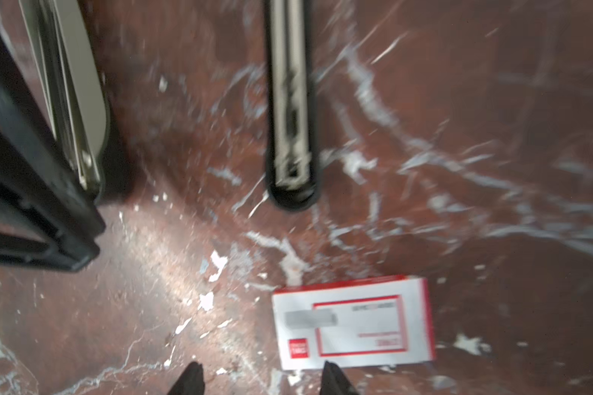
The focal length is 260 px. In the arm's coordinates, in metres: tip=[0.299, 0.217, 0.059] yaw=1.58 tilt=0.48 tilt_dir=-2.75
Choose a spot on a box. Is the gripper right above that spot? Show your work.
Box: pixel (358, 323)
Where the gripper would land: (273, 323)
Offset right in the image ~ 0.044 m
Offset up in the image ~ 0.004 m
Image right, in the arm's axes = (cos(yaw), sin(yaw)) = (cos(1.58), sin(1.58)) = (-0.009, 1.000)
Image up, in the arm's axes = (-sin(yaw), cos(yaw)) = (-1.000, -0.009)
Move = offset right * image right + offset up * image up = 0.044 * (-0.009, 1.000) + 0.004 * (-1.000, -0.009) = (-0.004, 0.044) m
Goal = tip + move = (0.299, 0.217) + (-0.004, 0.044) = (0.295, 0.261) m
Length of the move = sqrt((-0.004)**2 + 0.044**2) = 0.044 m
Lined up (within 0.02 m)? 0.044 >= 0.02, so no
